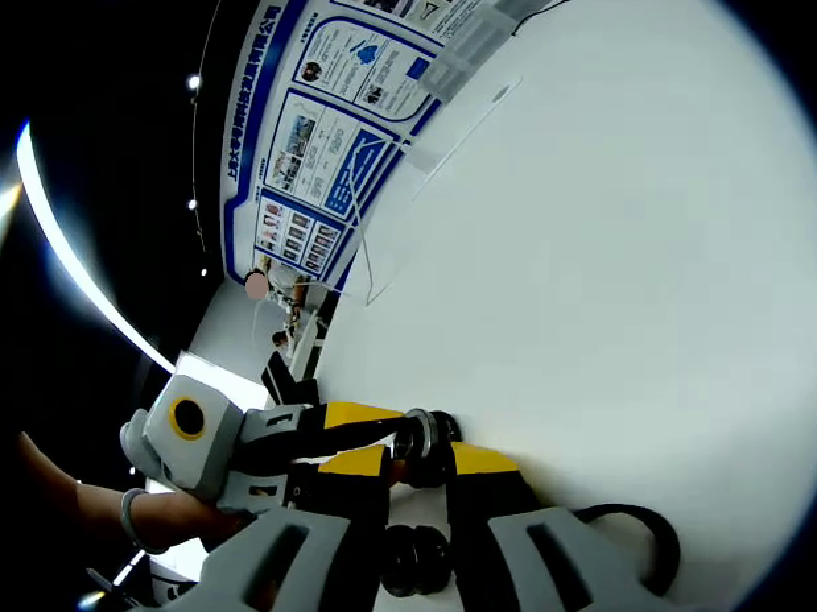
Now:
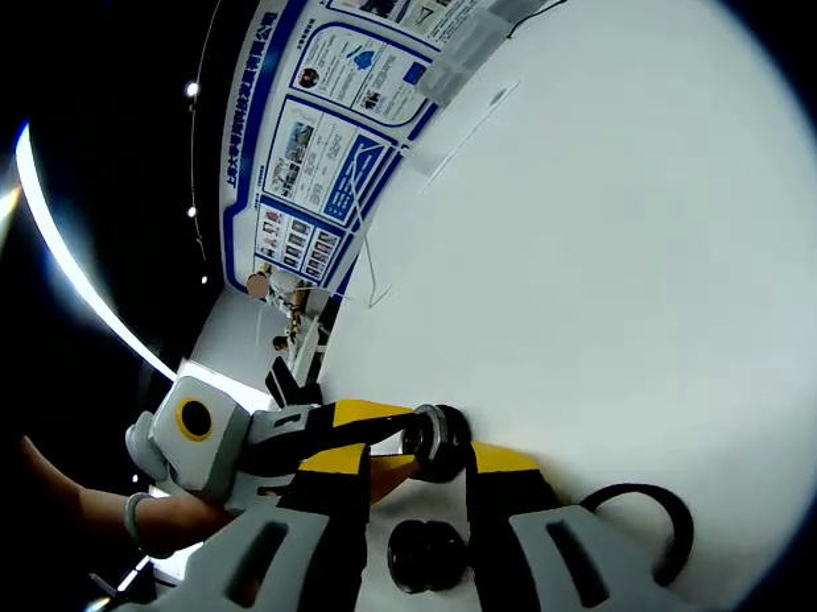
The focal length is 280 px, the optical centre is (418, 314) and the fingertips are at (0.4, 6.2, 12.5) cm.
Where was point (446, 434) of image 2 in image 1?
[436, 439]
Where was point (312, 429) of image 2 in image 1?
[303, 429]
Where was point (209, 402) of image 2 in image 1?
[202, 401]
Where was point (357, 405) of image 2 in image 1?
[347, 407]
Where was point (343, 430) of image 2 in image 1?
[334, 432]
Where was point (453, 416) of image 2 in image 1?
[444, 420]
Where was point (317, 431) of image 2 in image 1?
[308, 432]
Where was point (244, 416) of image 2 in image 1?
[237, 414]
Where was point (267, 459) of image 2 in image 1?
[259, 459]
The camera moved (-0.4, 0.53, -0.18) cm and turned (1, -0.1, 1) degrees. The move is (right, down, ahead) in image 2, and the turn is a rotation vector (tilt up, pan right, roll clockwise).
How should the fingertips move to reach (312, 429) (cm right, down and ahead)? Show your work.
In image 1: (303, 429)
Lens distortion: too large to triangulate
Depth ≈ 14.7 cm
Right of the camera ≈ -6.3 cm
Down from the camera ≈ 6.8 cm
Offset = (right, down, depth) - fingertips = (-6.3, 6.8, 14.7) - (0.4, 6.2, 12.5) = (-6.7, 0.6, 2.2) cm
If I closed now, would that point be between the fingertips? no
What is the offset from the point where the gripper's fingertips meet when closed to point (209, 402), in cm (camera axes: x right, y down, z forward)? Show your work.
In image 1: (202, 401)
Lens distortion: too large to triangulate
Depth ≈ 13.4 cm
Right of the camera ≈ -13.2 cm
Down from the camera ≈ 5.6 cm
Offset = (right, down, depth) - fingertips = (-13.2, 5.6, 13.4) - (0.4, 6.2, 12.5) = (-13.6, -0.6, 0.9) cm
If I closed now, would that point be between the fingertips? no
